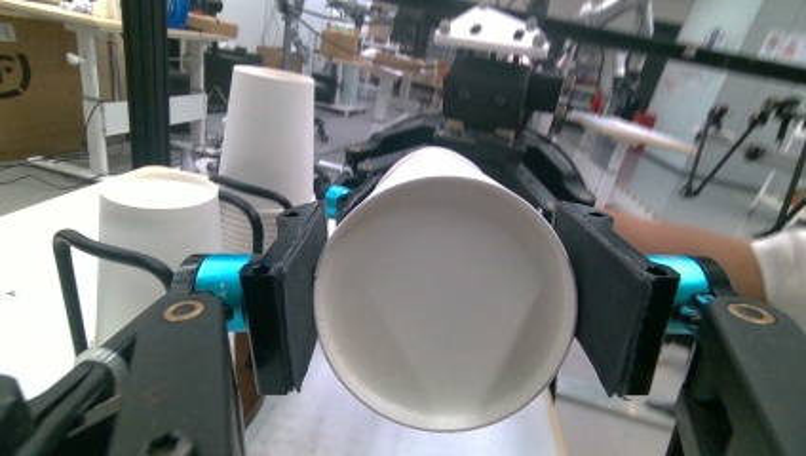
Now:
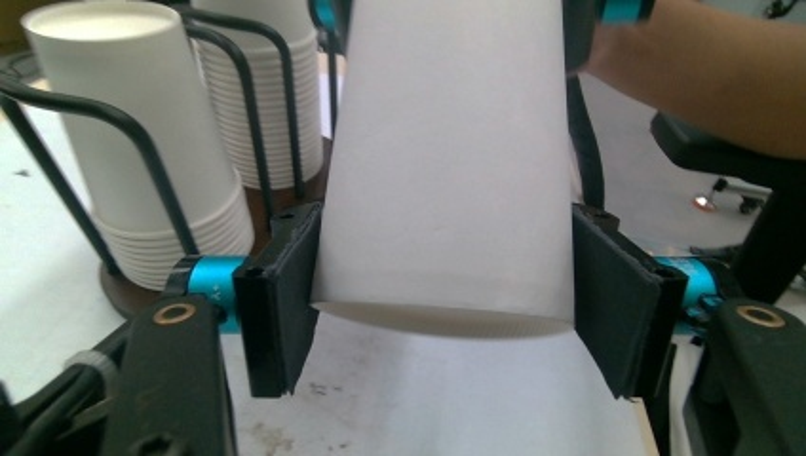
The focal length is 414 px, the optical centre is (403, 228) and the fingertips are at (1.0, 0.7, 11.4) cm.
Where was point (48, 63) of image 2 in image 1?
[105, 219]
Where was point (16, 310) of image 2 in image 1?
out of view
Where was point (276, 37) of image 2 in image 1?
[287, 203]
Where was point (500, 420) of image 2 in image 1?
out of view
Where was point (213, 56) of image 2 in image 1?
[230, 212]
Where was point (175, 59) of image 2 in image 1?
[208, 222]
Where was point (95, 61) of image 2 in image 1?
[145, 222]
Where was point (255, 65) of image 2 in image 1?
[266, 222]
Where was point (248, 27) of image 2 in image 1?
[265, 195]
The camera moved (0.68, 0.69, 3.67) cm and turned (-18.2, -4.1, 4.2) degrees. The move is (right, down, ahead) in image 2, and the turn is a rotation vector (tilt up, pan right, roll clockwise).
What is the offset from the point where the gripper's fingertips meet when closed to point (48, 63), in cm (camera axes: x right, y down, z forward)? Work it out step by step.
Match in image 1: (105, 219)
Lens distortion: small
Corrected for the turn = (105, 219) rotated by (18.2, 4.1, -4.2) degrees = (130, 107)
Parallax in x = 130 - 48 = 82 px
Pixels from centre = 130 - 403 = -273 px
Depth = (focal length * move right - pixels from centre * move ahead) / parallax = (414 * 0.68 - (-273) * 3.67) / 82 = (281.52 - (-1001.91)) / 82 = 1283.43 / 82 = 15.7 cm
Right of the camera = (x - centre x) * depth / focal length = (48 - 403) * 15.7 / 414 = -13.5 cm
Down from the camera = (y - centre y) * depth / focal length = (63 - 228) * 15.7 / 414 = -6.3 cm
From the fingertips = (right, down, depth) - fingertips = (-13.5, -6.3, 15.7) - (1.0, 0.7, 11.4) = (-14.5, -7.0, 4.3) cm
Would the fingertips close on that exact spot? no
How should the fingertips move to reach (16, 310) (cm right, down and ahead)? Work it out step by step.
Match in image 1: out of view, so can't triangulate
Depth by eye ≈ 22.5 cm
Right of the camera ≈ -21.2 cm
Down from the camera ≈ 4.5 cm
From the fingertips = (right, down, depth) - fingertips = (-21.2, 4.5, 22.5) - (1.0, 0.7, 11.4) = (-22.2, 3.8, 11.1) cm
Would the fingertips close on that exact spot? no
